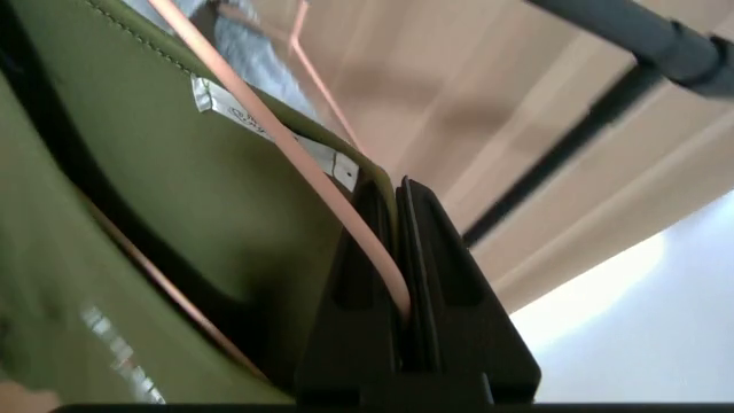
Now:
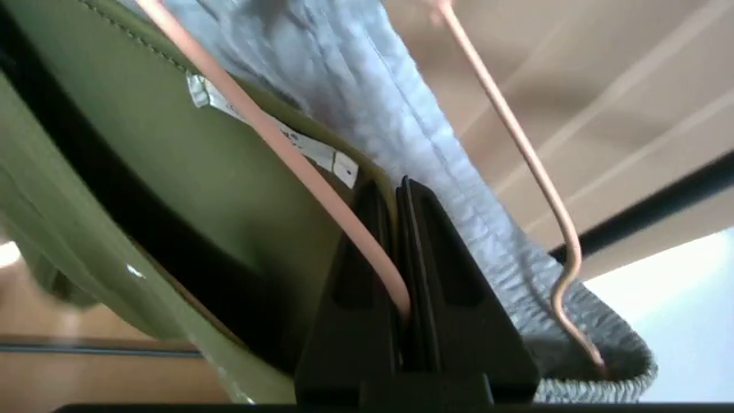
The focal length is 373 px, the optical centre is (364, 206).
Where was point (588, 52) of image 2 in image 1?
[496, 77]
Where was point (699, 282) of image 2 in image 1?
[634, 279]
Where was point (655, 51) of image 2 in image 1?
[552, 74]
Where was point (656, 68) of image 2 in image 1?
[557, 89]
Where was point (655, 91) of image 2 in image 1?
[562, 108]
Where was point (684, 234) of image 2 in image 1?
[616, 236]
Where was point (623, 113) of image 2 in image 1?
[540, 128]
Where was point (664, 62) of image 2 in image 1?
[563, 84]
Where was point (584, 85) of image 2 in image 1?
[500, 105]
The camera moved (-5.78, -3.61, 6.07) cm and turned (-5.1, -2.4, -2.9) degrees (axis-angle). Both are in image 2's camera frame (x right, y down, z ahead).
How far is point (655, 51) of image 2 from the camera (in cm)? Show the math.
Same point in image 1: (552, 74)
Lens distortion: small
Without the rotation = (552, 74) rotated by (5.1, 2.4, 2.9) degrees = (587, 43)
Disparity in x = 587 − 655 = -68 px
Pixels from centre = 587 − 364 = 223 px
Depth = (focal length × move right − pixels from centre × move ahead) ÷ disparity = (373 × (-5.78) − 223 × 6.07) ÷ (-68) = (-2155.94 − 1353.61) ÷ (-68) = -3509.55 ÷ (-68) = 51.6 cm
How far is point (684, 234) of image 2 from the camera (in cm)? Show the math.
Same point in image 1: (616, 236)
Lens distortion: small
Without the rotation = (616, 236) rotated by (5.1, 2.4, 2.9) degrees = (637, 217)
Disparity in x = 637 − 684 = -47 px
Pixels from centre = 637 − 364 = 273 px
Depth = (focal length × move right − pixels from centre × move ahead) ÷ disparity = (373 × (-5.78) − 273 × 6.07) ÷ (-47) = (-2155.94 − 1657.11) ÷ (-47) = -3813.05 ÷ (-47) = 81.1 cm
